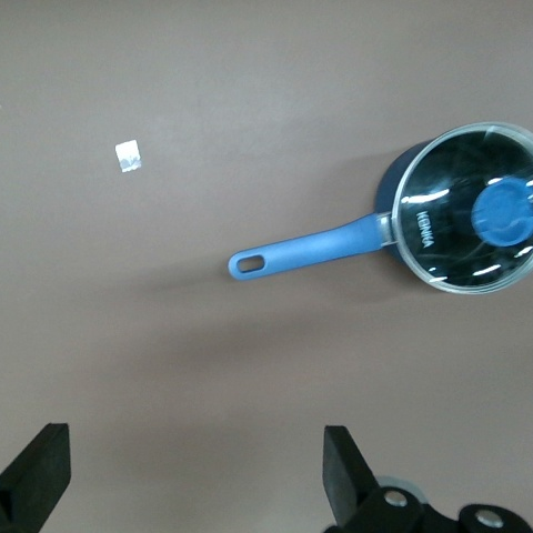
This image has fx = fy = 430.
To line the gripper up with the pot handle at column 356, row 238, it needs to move 14.2cm right.
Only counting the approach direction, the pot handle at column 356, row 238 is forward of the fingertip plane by 27.7cm.
